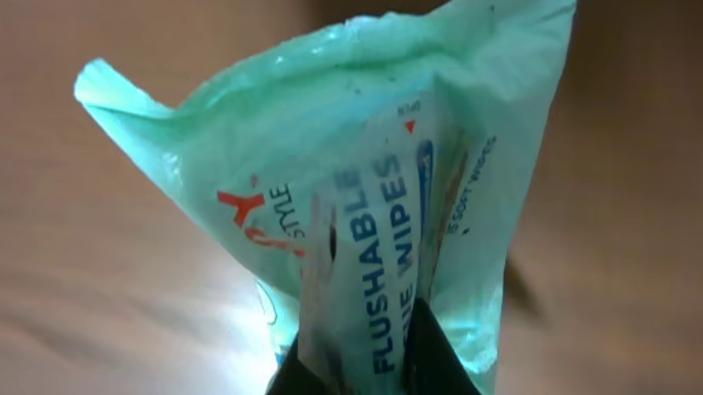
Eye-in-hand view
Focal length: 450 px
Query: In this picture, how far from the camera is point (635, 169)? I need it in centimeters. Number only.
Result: 13.7
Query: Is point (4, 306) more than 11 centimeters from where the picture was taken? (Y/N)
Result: Y
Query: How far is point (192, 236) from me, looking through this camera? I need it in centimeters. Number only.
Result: 14.9
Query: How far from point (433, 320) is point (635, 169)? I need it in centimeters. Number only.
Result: 9.6
